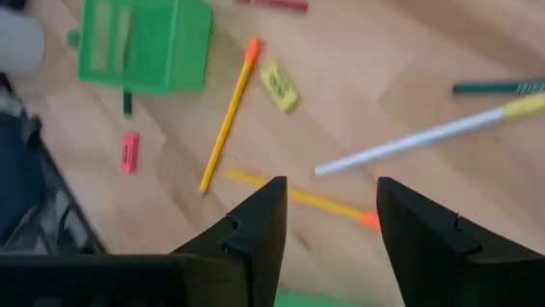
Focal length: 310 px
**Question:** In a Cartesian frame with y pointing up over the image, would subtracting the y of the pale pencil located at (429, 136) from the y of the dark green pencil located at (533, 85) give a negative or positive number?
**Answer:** Positive

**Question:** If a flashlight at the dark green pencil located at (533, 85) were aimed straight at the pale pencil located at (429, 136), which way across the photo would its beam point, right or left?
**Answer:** Left

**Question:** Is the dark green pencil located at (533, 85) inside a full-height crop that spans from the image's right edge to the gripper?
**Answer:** Yes

